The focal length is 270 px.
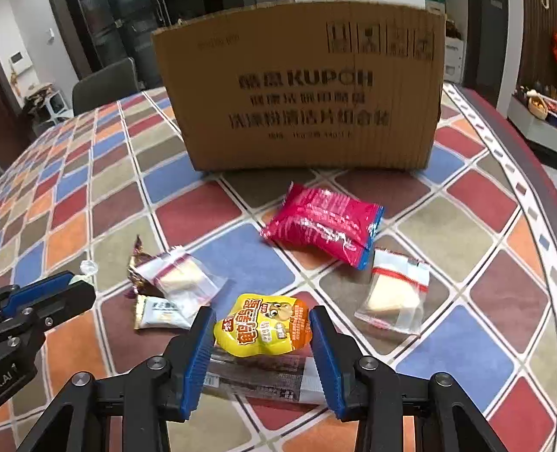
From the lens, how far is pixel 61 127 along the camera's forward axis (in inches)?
25.55

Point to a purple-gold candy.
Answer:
(137,263)

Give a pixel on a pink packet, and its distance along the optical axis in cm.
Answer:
[323, 224], 17.3 cm

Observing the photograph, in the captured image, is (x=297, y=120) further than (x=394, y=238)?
Yes

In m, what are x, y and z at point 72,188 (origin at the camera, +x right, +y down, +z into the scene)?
(-0.305, -0.062, 0.308)

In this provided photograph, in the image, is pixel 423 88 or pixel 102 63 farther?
pixel 102 63

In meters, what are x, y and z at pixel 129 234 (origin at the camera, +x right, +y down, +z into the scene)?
(-0.139, 0.006, 0.221)

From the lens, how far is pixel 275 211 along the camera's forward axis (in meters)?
0.214

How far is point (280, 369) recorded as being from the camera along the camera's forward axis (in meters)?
0.120

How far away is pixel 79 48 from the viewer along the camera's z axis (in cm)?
114.7

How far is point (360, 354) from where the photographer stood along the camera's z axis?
3.19 inches

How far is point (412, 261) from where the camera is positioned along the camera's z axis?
0.166 meters

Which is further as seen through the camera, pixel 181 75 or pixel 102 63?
pixel 102 63

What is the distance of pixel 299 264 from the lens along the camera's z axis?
0.585ft

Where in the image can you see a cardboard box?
[301,90]

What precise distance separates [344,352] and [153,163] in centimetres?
30.7

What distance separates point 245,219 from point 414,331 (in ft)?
0.491

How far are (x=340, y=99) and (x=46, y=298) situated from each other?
0.231 meters

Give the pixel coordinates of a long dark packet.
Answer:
[267,379]

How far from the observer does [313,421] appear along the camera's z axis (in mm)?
111

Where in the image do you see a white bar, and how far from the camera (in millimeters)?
[165, 312], 153 millimeters

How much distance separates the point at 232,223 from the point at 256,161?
0.066 m
